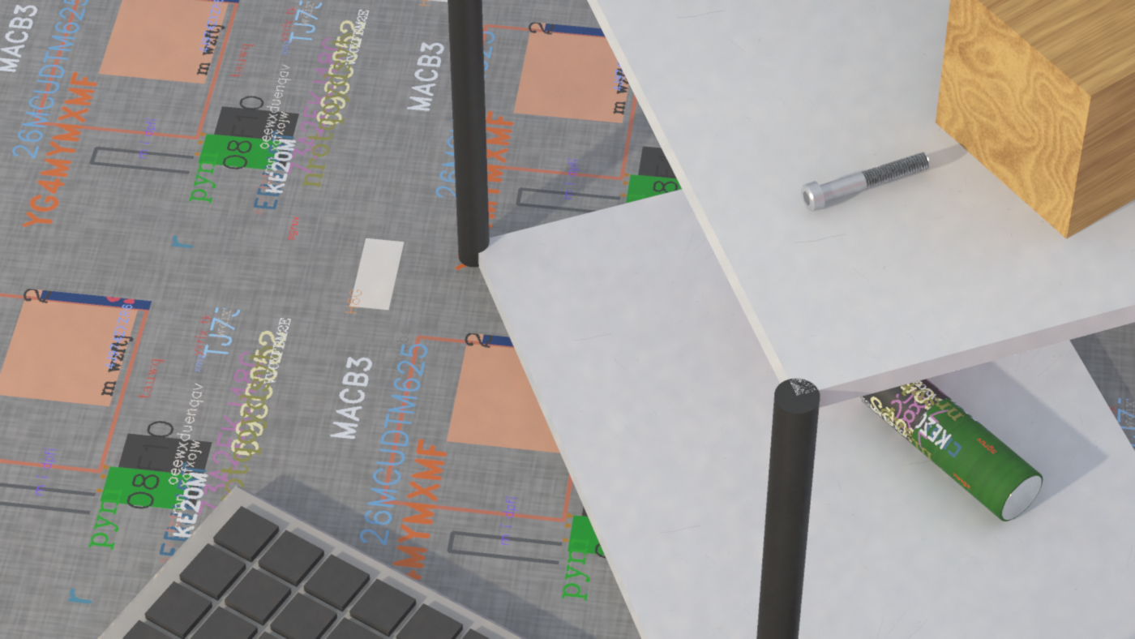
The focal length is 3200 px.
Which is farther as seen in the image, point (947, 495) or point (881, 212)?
point (947, 495)

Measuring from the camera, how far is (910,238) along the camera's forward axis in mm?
862

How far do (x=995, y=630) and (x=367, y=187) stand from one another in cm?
30.6

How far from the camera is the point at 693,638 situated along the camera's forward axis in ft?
3.522

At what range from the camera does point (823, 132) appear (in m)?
0.888

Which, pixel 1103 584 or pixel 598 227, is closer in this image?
pixel 1103 584

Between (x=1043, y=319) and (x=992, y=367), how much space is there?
0.310 m

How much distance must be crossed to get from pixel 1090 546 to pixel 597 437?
0.577 ft

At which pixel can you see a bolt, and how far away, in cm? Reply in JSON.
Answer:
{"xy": [861, 180], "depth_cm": 86.8}

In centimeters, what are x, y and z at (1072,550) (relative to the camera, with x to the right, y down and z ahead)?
(17.4, 7.9, 109.7)

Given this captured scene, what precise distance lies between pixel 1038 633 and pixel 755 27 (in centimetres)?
26.8

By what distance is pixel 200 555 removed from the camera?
108.5cm

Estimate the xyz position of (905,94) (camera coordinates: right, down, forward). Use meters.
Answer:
(0.095, -0.063, 0.898)

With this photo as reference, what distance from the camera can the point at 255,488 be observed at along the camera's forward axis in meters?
1.125

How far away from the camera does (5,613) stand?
1090 millimetres

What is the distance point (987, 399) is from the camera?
3.745 feet

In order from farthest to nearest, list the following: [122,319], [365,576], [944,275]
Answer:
[122,319] → [365,576] → [944,275]

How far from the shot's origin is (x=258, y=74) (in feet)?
4.137
